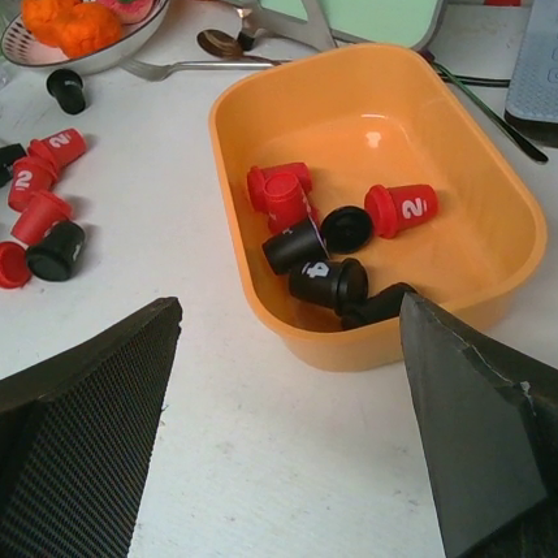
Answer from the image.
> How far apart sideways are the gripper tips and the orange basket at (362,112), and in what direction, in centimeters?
right: 6.5 cm
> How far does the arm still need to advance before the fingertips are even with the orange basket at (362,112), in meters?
0.279 m
